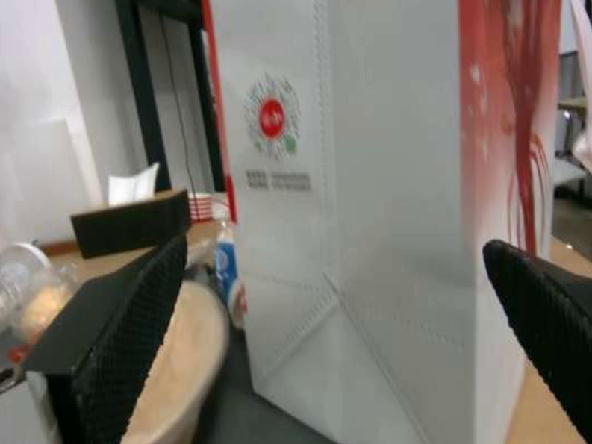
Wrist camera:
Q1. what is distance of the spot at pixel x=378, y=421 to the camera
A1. Maybe 8.9 inches.

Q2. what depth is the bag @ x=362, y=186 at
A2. Close to 7.8 inches.

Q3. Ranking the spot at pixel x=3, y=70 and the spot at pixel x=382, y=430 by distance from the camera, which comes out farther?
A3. Looks like the spot at pixel x=3, y=70.

